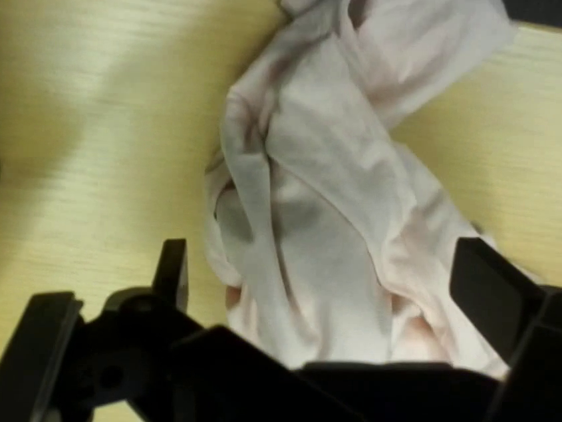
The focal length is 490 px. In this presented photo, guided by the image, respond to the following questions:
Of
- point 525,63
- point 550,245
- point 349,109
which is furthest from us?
point 550,245

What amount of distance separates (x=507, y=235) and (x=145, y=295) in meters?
0.306

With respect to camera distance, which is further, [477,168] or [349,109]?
[477,168]

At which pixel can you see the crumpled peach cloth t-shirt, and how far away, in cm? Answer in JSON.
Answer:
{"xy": [328, 184], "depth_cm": 27.8}

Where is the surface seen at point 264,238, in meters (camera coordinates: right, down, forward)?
(-0.010, 0.016, 0.276)

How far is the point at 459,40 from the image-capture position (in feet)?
0.931

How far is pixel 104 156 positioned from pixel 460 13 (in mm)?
225

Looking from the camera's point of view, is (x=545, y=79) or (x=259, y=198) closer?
(x=259, y=198)

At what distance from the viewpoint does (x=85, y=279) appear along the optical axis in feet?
1.087

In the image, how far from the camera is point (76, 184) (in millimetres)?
306

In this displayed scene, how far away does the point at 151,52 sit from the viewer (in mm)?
283

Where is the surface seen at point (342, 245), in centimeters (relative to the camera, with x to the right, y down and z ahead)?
(3.5, 2.0, 28.4)

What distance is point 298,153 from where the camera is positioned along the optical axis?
0.275 meters

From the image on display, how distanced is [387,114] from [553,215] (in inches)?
5.83

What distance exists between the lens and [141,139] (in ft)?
0.986

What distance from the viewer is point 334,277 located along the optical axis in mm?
284

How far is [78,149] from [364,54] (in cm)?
18.2

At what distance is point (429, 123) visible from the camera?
12.53 inches
